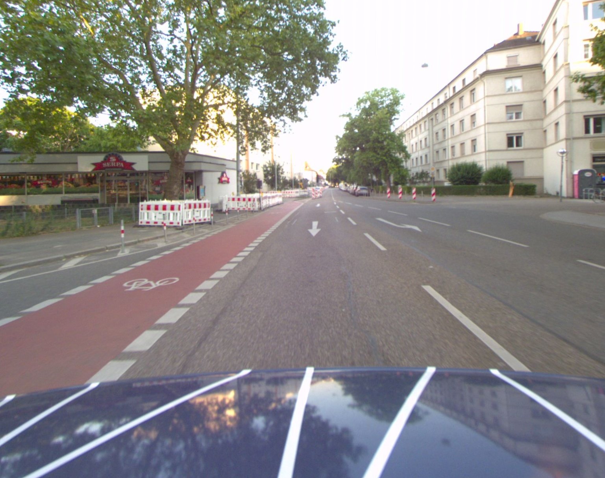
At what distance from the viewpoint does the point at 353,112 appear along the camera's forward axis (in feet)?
170

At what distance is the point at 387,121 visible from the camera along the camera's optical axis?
5123cm

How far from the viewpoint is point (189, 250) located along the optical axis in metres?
10.4

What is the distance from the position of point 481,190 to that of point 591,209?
14.4 metres

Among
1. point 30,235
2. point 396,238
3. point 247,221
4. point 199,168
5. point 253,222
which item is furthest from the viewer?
point 199,168

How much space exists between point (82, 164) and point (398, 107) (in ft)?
151

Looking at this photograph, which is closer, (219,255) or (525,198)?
(219,255)

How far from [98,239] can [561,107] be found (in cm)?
3501

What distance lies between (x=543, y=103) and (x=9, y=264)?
43615mm

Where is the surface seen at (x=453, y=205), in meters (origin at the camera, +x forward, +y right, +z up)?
(23.19, 9.97, 2.23)

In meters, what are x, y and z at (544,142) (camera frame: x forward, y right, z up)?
(35.42, 25.12, 10.02)

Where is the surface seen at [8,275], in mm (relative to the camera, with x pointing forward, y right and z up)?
(8100, -6345, -736)

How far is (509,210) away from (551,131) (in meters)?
20.8

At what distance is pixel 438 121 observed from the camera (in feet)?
183

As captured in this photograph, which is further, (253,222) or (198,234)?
(253,222)

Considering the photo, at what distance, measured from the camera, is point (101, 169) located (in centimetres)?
2295

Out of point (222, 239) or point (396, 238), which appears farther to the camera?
point (222, 239)

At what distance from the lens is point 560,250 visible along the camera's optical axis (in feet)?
28.5

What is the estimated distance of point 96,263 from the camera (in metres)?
9.14

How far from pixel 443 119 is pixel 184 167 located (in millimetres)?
43897

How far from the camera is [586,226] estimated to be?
1238 cm

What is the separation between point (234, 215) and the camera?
22779 mm

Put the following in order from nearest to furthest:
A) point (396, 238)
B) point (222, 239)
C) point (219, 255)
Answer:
point (219, 255), point (396, 238), point (222, 239)
